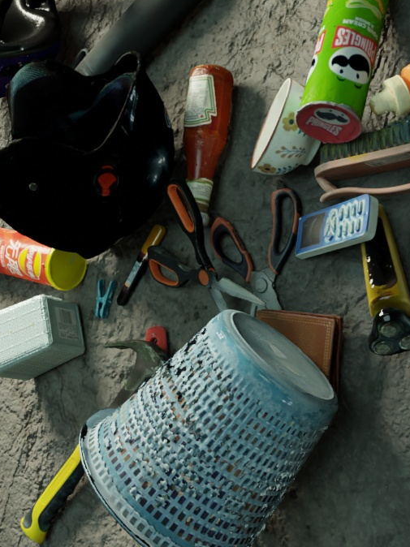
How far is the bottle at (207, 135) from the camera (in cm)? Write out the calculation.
Edge pixels: (228, 70), (205, 224)
Physical size across the line of sight: about 20.0 cm
Size in pixels = sqrt((228 - 205)^2 + (224 - 70)^2) = 156 px
Focal length: about 740 px
Depth = focal length * physical size / size in pixels = 740 * 20.0 / 156 = 94.9 cm
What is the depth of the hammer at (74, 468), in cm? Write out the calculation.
Edge pixels: (152, 340), (22, 531)
Physical size across the line of sight: about 29.9 cm
Size in pixels = sqrt((152 - 22)^2 + (531 - 340)^2) = 231 px
Depth = focal length * physical size / size in pixels = 740 * 29.9 / 231 = 95.8 cm
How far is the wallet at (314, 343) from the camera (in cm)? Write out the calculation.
Edge pixels: (256, 311), (339, 392)
Physical size across the line of sight: about 12.9 cm
Size in pixels = sqrt((339 - 256)^2 + (392 - 311)^2) = 116 px
Depth = focal length * physical size / size in pixels = 740 * 12.9 / 116 = 82.3 cm
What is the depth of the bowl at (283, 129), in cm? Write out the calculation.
Edge pixels: (296, 81), (263, 174)
Physical size across the line of sight: about 11.5 cm
Size in pixels = sqrt((296 - 263)^2 + (174 - 81)^2) = 99 px
Depth = focal length * physical size / size in pixels = 740 * 11.5 / 99 = 86.0 cm
